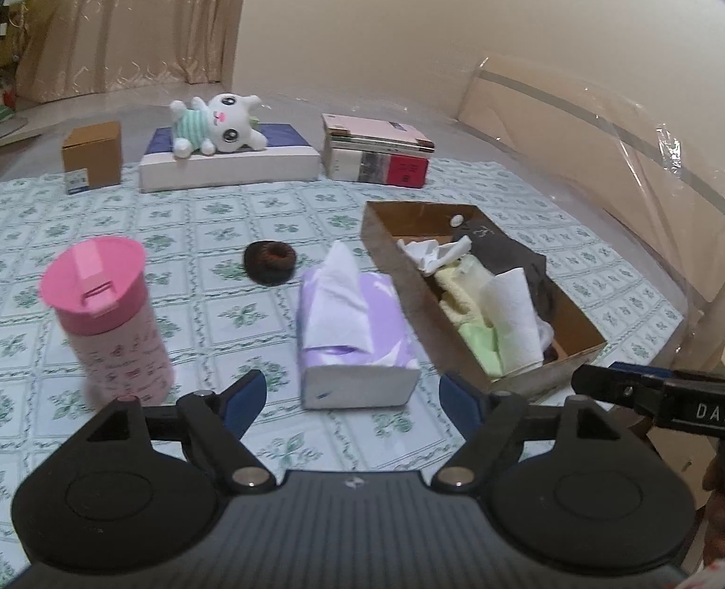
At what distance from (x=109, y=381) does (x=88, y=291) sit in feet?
0.300

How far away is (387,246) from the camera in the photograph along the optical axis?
1.482 feet

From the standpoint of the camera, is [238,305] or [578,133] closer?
[238,305]

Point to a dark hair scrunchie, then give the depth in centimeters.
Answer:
(270,262), 42.5 centimeters

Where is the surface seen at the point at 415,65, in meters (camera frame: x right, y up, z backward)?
(0.267, 1.129, -1.452)

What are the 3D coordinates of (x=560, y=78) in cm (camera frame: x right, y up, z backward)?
(89.8, 96.3, -116.4)

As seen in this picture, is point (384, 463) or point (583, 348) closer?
point (384, 463)

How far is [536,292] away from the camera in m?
0.427

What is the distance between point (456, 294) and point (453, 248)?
0.214 feet

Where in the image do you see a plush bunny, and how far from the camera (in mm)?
[218,127], 548 mm

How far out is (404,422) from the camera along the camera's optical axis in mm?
312

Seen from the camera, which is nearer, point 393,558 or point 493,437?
point 393,558

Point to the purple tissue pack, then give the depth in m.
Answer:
(358,332), 0.293 m

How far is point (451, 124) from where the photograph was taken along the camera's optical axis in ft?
5.258

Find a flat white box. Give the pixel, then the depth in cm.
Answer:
(232, 166), 59.3 cm

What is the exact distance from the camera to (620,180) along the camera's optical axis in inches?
40.47

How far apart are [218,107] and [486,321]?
0.578m

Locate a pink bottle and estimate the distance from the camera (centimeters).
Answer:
(112, 317), 19.5 centimeters

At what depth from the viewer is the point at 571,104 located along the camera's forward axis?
3.782ft

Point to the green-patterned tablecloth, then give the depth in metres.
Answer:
[184,219], 0.499 metres

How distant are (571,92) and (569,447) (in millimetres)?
1654

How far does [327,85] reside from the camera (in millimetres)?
1367

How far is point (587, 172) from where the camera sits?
3.772 ft
